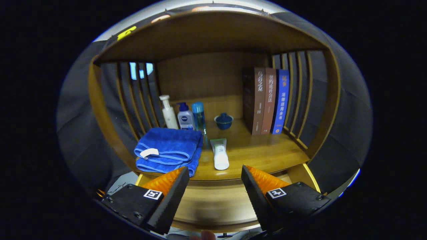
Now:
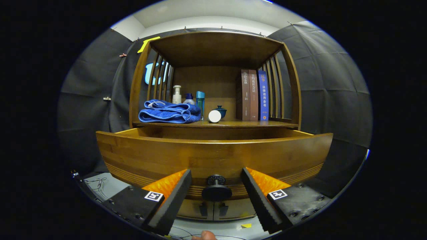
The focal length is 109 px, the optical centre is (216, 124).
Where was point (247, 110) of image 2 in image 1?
[258, 125]
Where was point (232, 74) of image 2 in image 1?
[237, 63]
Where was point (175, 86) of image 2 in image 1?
[162, 98]
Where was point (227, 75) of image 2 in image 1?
[230, 65]
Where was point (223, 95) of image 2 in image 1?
[226, 92]
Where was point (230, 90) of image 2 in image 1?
[234, 86]
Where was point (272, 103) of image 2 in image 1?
[289, 111]
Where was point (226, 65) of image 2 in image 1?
[227, 50]
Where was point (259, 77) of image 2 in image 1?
[279, 80]
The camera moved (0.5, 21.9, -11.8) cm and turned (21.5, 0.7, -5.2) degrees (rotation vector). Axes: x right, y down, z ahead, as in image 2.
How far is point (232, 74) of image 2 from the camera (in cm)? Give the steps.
Match in image 1: (237, 63)
Lens distortion: too large to triangulate
Estimated depth ≈ 59.1 cm
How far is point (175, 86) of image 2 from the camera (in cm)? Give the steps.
Match in image 1: (162, 98)
Lens distortion: too large to triangulate
Estimated depth ≈ 46.8 cm
